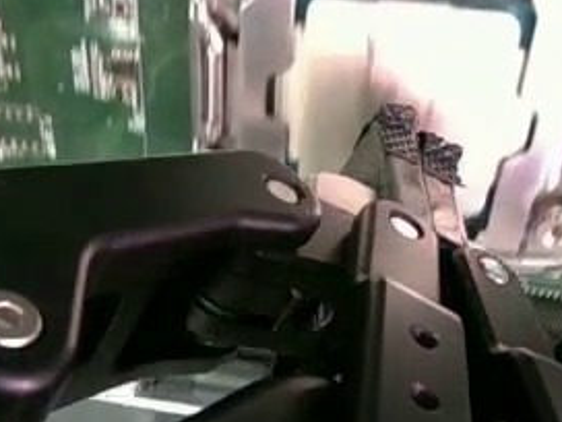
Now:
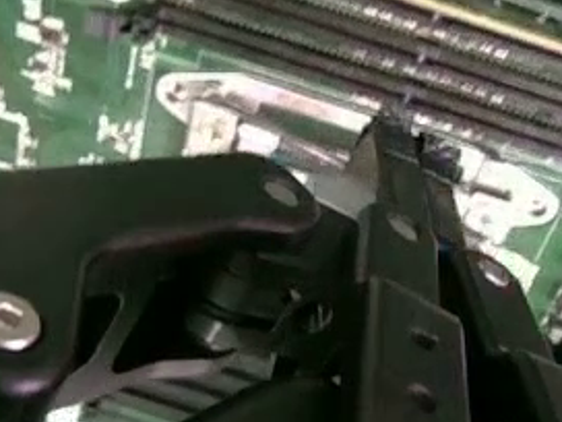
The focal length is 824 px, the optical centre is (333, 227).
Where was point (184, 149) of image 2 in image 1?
[190, 5]
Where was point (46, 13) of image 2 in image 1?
out of view
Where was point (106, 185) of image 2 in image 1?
on the gripper
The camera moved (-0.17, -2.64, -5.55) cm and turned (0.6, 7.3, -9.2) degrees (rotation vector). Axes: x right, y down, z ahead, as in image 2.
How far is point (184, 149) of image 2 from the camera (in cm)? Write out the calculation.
In image 1: (190, 5)
Lens distortion: small
Corrected for the turn = (190, 5) rotated by (-0.6, -7.3, 9.2) degrees = (118, -21)
Parallax in y = -21 - 149 = -170 px
Pixels from centre = -21 - 227 = -248 px
Depth = (focal length · move down - pixels from centre · move ahead) / parallax = (824 · (-2.64) - (-248) · (-5.55)) / (-170) = (-2175.36 - 1376.4) / (-170) = -3551.76 / (-170) = 20.9 cm
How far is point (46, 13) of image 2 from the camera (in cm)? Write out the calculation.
In image 1: out of view, so can't triangulate
Estimated depth ≈ 19.5 cm
